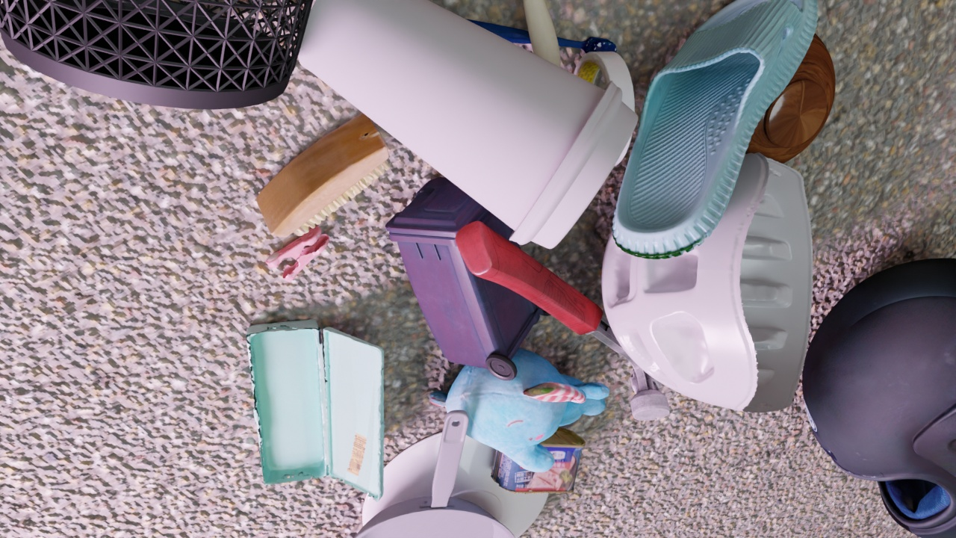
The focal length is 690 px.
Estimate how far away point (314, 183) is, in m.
0.54
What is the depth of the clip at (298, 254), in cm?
59.9
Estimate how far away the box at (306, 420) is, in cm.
66.5
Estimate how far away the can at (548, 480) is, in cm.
76.2
